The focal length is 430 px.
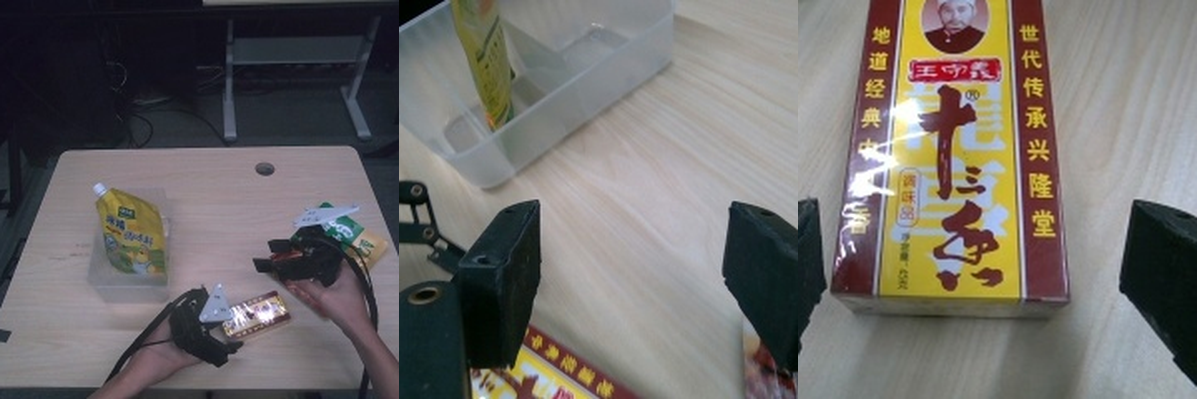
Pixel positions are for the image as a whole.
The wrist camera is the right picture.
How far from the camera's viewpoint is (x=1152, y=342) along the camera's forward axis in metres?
0.127

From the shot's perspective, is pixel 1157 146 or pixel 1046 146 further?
pixel 1157 146

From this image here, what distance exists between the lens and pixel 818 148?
14.4cm

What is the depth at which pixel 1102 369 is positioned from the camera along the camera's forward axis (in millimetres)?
122

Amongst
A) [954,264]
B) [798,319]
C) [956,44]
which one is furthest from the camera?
[956,44]

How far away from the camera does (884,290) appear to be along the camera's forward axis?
0.102 m

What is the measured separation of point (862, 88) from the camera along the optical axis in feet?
0.414

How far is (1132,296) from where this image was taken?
0.098 meters

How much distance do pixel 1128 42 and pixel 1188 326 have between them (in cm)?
12.3

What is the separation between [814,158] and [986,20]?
7.3 centimetres

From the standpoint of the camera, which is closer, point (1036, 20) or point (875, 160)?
point (875, 160)

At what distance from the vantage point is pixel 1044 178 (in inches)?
4.63

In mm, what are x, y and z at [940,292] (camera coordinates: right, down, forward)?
(-14, 22, 103)

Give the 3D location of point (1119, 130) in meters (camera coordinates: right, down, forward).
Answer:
(0.041, -0.024, 0.155)

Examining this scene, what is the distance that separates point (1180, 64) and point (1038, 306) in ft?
0.368

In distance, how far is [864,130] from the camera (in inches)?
4.73

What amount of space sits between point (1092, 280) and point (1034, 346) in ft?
0.086
